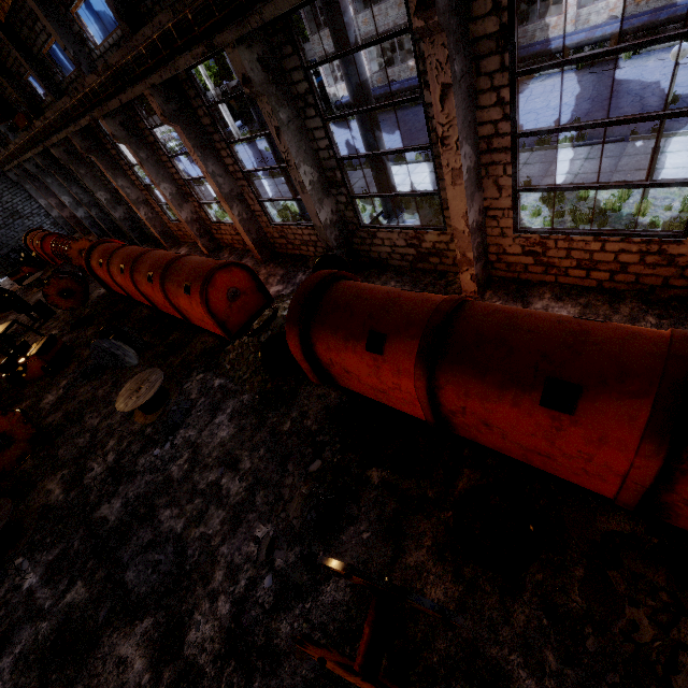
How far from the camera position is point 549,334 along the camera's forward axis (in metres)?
4.81

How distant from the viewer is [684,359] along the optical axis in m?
3.92

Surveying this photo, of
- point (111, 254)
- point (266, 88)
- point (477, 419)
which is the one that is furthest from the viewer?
point (111, 254)

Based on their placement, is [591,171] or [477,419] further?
[591,171]

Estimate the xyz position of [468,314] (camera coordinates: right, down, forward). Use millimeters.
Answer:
(2029, -483, 5621)

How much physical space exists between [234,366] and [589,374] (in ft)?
29.3

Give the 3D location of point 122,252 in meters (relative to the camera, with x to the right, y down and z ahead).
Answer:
(-9.98, -4.13, 15.47)

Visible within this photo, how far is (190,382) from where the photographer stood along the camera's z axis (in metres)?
10.8

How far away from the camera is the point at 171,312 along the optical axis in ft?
45.5

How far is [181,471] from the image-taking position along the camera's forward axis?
27.8ft

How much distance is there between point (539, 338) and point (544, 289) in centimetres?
407

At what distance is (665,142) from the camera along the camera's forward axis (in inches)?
434

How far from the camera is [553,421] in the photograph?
4.63 metres

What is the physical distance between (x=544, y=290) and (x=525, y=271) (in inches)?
25.7

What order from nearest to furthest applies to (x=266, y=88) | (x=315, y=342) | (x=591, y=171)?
(x=315, y=342)
(x=266, y=88)
(x=591, y=171)

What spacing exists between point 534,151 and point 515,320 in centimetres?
1218

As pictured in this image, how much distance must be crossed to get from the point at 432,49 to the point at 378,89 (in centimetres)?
2376

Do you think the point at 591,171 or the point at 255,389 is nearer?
the point at 255,389

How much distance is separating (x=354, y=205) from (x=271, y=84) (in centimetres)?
351

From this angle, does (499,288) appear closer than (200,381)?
Yes

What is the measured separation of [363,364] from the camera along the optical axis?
6.75 meters

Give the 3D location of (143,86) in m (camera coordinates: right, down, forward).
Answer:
(-5.87, -7.54, 10.08)

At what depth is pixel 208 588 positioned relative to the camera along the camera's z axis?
6488 mm
